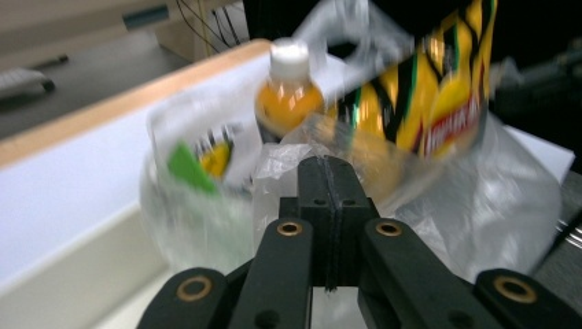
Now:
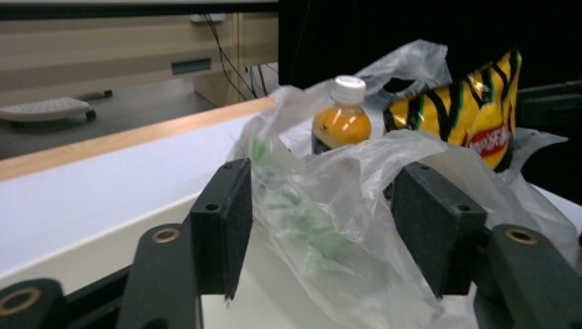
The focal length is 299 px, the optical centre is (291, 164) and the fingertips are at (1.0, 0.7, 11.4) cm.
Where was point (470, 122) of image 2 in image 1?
[426, 106]
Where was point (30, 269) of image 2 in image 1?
out of view
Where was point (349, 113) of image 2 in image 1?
[294, 87]
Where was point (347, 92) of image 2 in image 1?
[286, 68]
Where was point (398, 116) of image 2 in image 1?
[327, 117]
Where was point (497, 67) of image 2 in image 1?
[465, 17]
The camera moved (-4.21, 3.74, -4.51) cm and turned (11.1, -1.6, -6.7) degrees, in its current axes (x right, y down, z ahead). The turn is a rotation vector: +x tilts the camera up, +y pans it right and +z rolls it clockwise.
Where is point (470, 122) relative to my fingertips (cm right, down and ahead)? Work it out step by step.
Same point in image 1: (426, 106)
Lens distortion: small
With the camera's turn undone = (426, 106) rotated by (-11.1, 1.6, 6.7) degrees = (437, 181)
Shift in y = 181 - 122 = 59 px
Pixels from centre = 181 - 164 = 17 px
Depth = (focal length * move down - pixels from centre * move ahead) / shift = (299 * 3.74 - 17 * (-4.51)) / 59 = (1118.26 - (-76.67)) / 59 = 1194.93 / 59 = 20.3 cm
Right of the camera ≈ 12.3 cm
Down from the camera ≈ -2.8 cm
Offset = (right, down, depth) - fingertips = (12.3, -2.8, 20.3) - (1.0, 0.7, 11.4) = (11.3, -3.5, 8.9) cm
Would the fingertips close on that exact spot? no
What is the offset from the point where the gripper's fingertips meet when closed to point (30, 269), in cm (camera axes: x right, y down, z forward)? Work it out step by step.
Same point in image 1: out of view, so can't triangulate
Depth by eye ≈ 18.8 cm
Right of the camera = (x - centre x) * depth / focal length = (30 - 291) * 18.8 / 299 = -16.4 cm
Down from the camera = (y - centre y) * depth / focal length = (269 - 164) * 18.8 / 299 = 6.6 cm
Offset = (right, down, depth) - fingertips = (-16.4, 6.6, 18.8) - (1.0, 0.7, 11.4) = (-17.4, 5.9, 7.4) cm
Would the fingertips close on that exact spot? no
